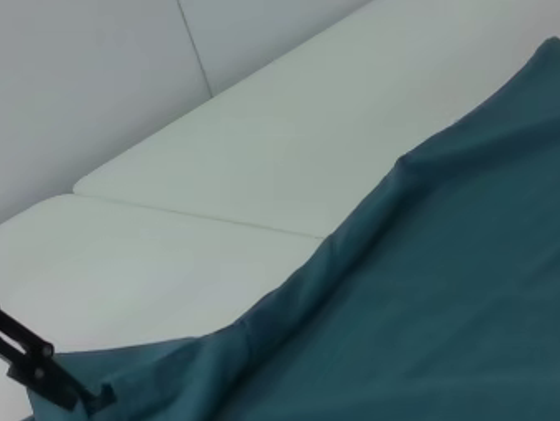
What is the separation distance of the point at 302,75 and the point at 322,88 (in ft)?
0.216

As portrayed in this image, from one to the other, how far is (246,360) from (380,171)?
23.9 cm

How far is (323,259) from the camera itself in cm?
62.8

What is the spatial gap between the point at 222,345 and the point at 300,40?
63.4cm

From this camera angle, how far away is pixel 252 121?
937mm

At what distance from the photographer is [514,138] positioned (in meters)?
0.706

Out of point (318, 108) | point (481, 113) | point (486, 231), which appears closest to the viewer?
point (486, 231)

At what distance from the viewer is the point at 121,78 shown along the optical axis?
0.991 meters

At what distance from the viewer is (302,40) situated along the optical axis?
1.130m

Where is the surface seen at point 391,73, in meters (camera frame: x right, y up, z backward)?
(0.103, 0.126, -0.929)

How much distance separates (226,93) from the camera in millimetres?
1046

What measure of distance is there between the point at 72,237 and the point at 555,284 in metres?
0.424

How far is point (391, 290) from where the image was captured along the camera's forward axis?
0.580 m

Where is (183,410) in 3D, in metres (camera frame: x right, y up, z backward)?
(-0.051, -0.104, -0.531)

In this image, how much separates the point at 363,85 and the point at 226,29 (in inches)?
8.10

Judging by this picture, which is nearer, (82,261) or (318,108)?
(82,261)

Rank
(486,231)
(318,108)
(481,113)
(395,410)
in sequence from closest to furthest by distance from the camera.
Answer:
(395,410) < (486,231) < (481,113) < (318,108)

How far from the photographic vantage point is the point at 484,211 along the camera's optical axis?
631mm

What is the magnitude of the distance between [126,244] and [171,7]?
335 millimetres

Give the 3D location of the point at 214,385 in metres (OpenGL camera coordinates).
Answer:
(-0.035, -0.092, -0.538)

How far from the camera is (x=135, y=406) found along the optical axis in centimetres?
54.5

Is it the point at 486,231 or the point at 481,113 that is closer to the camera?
the point at 486,231

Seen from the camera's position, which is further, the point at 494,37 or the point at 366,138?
the point at 494,37
